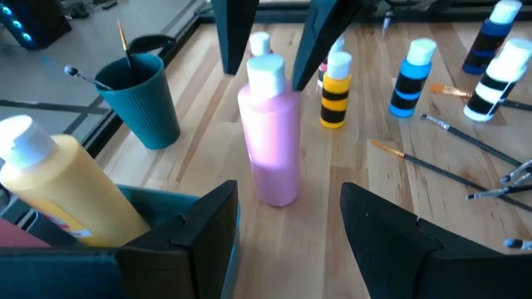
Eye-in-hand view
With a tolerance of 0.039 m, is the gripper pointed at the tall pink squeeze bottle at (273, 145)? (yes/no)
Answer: Yes.
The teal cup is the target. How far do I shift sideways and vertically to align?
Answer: Left: 0.160 m, then up: 0.001 m.
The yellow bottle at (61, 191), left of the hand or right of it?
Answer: Left.
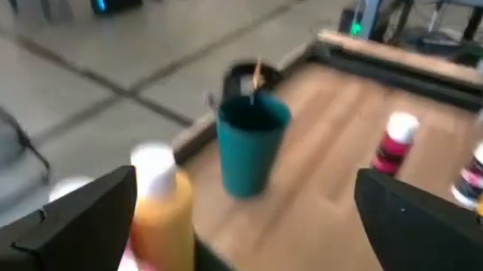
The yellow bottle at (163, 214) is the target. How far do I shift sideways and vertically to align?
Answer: Left: 0.044 m, then down: 0.071 m.
